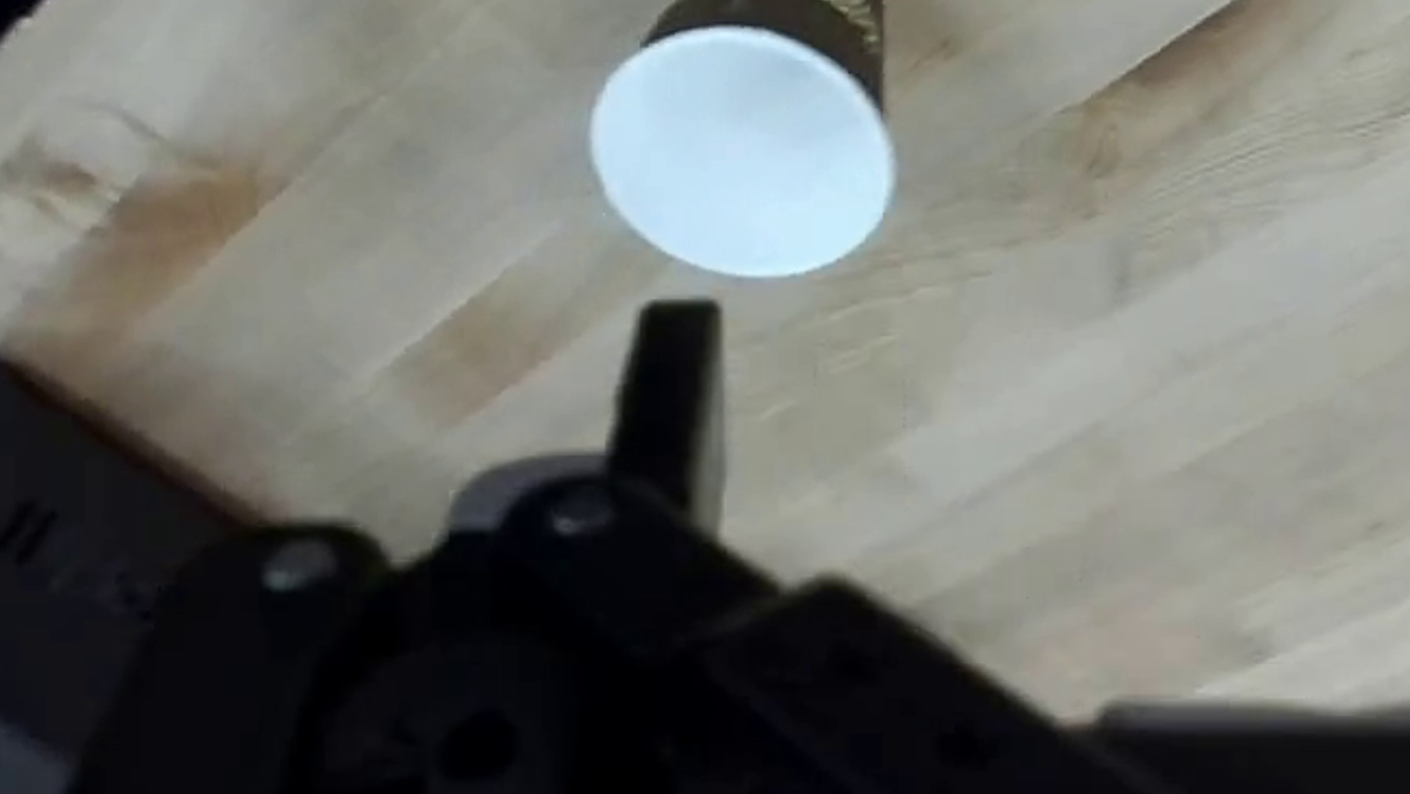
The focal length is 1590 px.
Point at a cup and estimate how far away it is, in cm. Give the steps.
Pixel: (736, 126)
Opposite edges: (598, 97), (882, 80)
Span in the image = √((882 − 598)² + (97 − 80)²) = 285 px
True span ≈ 8.0 cm
Depth = focal length × true span / span in the image = 1590 × 8.0 / 285 = 44.6 cm
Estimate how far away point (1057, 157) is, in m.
0.579
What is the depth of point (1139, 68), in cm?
55.1
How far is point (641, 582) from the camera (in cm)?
10.8
